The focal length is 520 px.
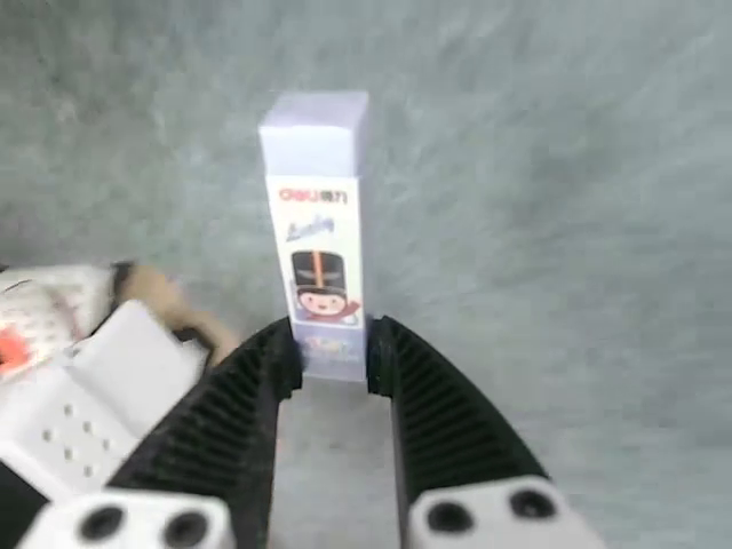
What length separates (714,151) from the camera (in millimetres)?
170

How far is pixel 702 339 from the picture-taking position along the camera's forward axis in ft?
0.672

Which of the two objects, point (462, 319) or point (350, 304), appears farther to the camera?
point (462, 319)

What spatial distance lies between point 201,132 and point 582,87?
13.0cm

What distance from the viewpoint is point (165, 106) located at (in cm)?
18.5

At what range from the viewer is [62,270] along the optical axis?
0.219 meters

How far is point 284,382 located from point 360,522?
206mm

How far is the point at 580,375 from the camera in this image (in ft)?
0.723

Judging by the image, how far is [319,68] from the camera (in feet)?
0.565

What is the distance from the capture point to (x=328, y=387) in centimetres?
24.3

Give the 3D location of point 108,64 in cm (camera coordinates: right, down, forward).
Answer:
(-8.7, -7.0, 18.1)

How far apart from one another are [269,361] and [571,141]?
0.125 metres

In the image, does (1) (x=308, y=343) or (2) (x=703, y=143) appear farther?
(2) (x=703, y=143)

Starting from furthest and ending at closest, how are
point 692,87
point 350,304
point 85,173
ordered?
point 85,173
point 692,87
point 350,304

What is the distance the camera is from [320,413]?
25.2 centimetres

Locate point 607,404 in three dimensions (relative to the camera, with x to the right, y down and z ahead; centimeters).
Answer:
(10.7, 5.9, 22.6)

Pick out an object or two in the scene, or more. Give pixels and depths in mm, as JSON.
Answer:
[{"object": "white eraser", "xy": [315, 219], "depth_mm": 98}]

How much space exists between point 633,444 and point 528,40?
182mm
